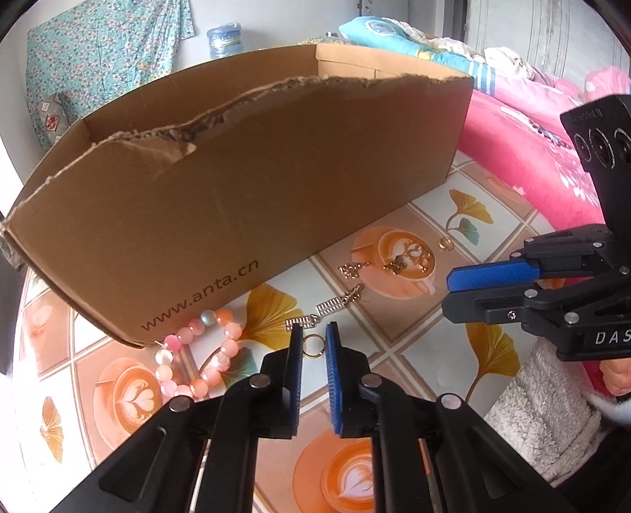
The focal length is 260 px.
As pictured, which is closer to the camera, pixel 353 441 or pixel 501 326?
pixel 353 441

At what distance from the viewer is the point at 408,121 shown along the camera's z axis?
13.4 cm

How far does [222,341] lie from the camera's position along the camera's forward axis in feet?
0.439

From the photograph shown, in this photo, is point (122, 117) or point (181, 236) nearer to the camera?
point (181, 236)

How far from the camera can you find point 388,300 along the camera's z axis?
5.91 inches

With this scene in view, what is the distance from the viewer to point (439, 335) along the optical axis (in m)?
0.134

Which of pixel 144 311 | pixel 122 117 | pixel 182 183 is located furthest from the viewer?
pixel 122 117

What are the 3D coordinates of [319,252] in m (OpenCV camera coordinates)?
(0.003, -0.003, 0.175)

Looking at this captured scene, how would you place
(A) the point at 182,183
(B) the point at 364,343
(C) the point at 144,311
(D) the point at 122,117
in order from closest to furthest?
(A) the point at 182,183 → (C) the point at 144,311 → (B) the point at 364,343 → (D) the point at 122,117

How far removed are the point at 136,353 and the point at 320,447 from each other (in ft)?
0.404

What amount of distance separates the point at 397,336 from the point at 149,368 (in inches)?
5.85

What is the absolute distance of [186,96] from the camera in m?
0.218

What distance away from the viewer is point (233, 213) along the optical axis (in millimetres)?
108

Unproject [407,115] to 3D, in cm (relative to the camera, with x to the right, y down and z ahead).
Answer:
(5.5, -8.4, 13.0)

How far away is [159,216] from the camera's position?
8.5 centimetres

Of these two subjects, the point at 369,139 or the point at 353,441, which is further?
the point at 369,139

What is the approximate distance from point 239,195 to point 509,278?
0.152 meters

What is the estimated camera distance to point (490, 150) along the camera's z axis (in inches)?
11.36

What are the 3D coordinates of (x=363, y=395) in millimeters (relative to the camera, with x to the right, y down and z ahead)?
(16, 44, 73)

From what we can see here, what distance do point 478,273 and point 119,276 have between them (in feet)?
0.613

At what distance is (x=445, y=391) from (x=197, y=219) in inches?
5.86

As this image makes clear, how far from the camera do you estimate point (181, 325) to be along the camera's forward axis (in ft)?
0.437

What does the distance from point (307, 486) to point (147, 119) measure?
1.100ft
